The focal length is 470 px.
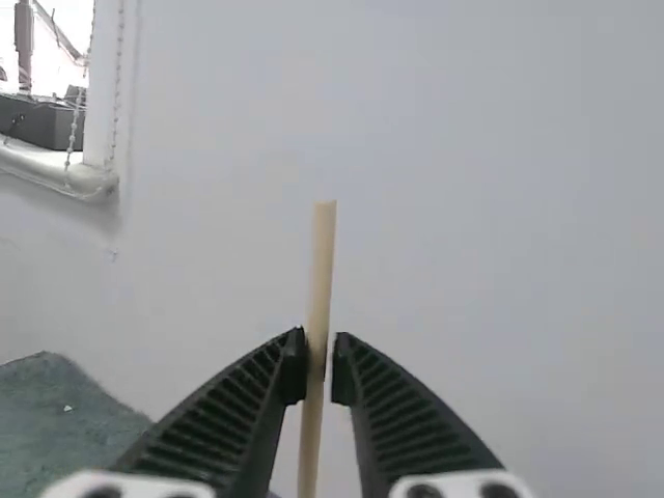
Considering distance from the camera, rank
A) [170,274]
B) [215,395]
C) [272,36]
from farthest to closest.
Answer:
[170,274], [272,36], [215,395]

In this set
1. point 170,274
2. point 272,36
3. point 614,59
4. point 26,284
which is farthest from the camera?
point 26,284

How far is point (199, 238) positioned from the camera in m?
0.533

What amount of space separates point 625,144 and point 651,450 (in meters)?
0.226

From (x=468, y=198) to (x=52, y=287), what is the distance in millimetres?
615

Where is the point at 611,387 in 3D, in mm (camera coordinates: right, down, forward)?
(211, 107, 352)

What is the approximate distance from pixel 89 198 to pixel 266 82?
0.961ft

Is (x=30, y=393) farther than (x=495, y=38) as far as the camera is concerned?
Yes

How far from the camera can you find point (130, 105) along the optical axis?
54.2 cm

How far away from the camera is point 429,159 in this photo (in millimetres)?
386

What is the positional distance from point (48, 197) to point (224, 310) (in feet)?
1.056

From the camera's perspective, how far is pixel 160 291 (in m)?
0.585

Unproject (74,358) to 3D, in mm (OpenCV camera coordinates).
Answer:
(-382, 171, 713)

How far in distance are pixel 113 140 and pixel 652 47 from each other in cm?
53.4

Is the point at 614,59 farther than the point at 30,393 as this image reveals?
No

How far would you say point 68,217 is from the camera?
0.638m

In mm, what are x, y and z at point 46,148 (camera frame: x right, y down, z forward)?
(-390, -133, 655)

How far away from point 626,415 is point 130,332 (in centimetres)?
56.1

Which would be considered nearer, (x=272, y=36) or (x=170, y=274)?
(x=272, y=36)

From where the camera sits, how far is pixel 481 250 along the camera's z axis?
1.243 feet

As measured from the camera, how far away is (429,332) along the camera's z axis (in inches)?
16.48

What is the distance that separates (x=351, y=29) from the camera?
39.4cm

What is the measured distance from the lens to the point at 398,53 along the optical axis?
14.89 inches
